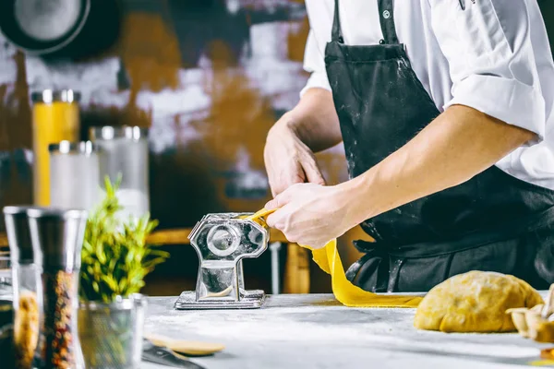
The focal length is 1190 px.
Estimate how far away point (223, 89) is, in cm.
345.6
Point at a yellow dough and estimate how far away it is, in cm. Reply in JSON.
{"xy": [343, 284], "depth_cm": 210.2}
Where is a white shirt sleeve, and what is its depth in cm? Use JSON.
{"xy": [314, 65], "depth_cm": 275.1}
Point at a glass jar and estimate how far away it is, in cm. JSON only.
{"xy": [51, 132], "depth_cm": 311.6}
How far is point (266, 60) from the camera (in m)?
3.451
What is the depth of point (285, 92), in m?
3.451
